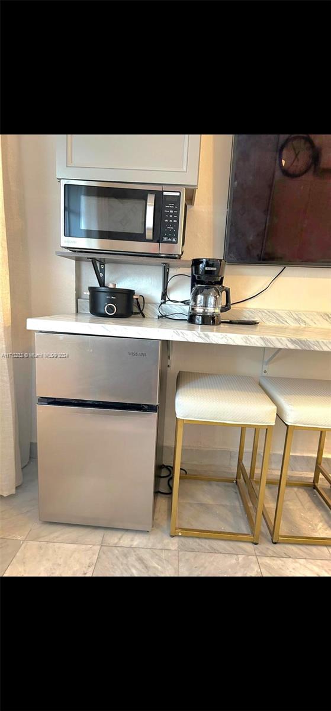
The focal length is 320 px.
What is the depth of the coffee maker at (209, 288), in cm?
138.2
